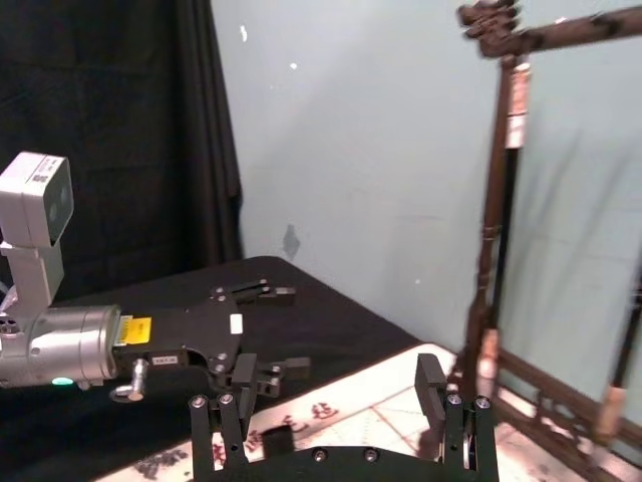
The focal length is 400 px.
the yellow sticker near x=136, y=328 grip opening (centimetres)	2.2
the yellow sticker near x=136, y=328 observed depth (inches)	12.1
